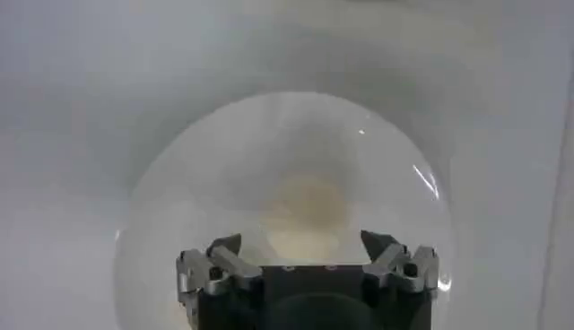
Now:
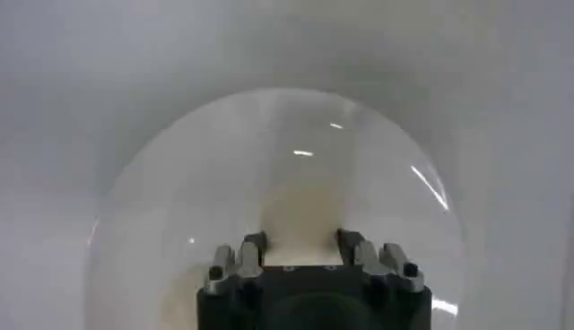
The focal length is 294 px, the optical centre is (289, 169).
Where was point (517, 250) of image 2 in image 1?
[499, 242]
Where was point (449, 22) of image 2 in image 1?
[443, 41]
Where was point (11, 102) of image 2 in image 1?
[67, 95]
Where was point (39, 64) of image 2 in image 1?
[92, 63]
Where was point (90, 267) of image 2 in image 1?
[126, 243]
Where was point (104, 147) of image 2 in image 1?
[144, 137]
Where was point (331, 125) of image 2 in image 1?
[341, 125]
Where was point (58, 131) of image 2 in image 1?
[105, 121]
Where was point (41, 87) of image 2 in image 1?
[93, 83]
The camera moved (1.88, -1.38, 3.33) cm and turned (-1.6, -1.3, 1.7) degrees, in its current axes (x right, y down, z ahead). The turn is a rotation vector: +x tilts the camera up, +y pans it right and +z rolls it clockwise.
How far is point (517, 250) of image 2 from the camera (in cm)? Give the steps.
Same point in image 1: (499, 242)
Lens distortion: small
With the camera's turn undone = (499, 242) rotated by (1.6, 1.3, -1.7) degrees = (510, 228)
Parallax in y = 228 - 250 = -22 px
Pixels from centre = 228 - 169 = 59 px
Depth = (focal length * move down - pixels from centre * move ahead) / parallax = (294 * (-1.38) - 59 * 3.33) / (-22) = (-405.72 - 196.47) / (-22) = -602.19 / (-22) = 27.4 cm
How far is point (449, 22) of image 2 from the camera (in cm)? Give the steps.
Same point in image 1: (443, 41)
Lens distortion: small
With the camera's turn undone = (443, 41) rotated by (1.6, 1.3, -1.7) degrees = (450, 25)
Parallax in y = 25 - 22 = 3 px, too small to triangulate
Depth by eye ≈ 25.0 cm
